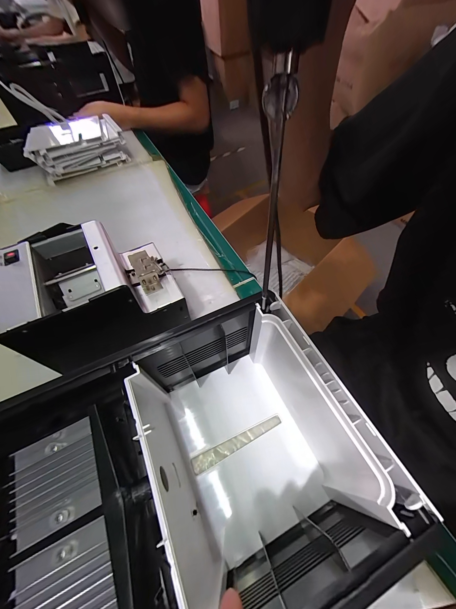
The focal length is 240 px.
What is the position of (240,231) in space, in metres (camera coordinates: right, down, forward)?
(0.054, -0.323, 1.054)

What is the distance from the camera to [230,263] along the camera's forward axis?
0.45m

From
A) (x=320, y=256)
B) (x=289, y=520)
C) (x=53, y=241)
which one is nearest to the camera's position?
(x=289, y=520)

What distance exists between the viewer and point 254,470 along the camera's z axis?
27.2cm

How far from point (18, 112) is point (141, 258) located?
2.823 feet

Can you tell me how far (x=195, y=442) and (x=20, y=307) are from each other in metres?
0.25

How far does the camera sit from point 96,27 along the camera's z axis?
862 mm

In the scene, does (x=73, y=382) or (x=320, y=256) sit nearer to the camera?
(x=73, y=382)

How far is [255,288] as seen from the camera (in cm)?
42.3

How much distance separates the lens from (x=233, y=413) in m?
0.31

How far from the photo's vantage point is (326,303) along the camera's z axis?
2.603 feet

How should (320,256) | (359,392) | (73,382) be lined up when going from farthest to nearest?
(320,256)
(359,392)
(73,382)

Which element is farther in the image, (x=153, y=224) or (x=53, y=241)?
(x=153, y=224)

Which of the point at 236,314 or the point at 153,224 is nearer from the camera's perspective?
the point at 236,314

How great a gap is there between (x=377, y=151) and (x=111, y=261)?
290mm

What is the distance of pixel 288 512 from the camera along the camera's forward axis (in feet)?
0.82

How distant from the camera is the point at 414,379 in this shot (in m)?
0.28

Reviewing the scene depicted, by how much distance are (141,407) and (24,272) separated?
0.20m

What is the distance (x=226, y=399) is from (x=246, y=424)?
0.127 ft

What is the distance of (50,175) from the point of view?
581 mm

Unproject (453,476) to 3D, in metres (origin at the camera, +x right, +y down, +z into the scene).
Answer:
(0.260, 0.198, 0.275)

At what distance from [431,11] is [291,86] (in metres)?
1.75

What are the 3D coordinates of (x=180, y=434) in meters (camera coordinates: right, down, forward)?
(-0.059, 0.160, 0.293)
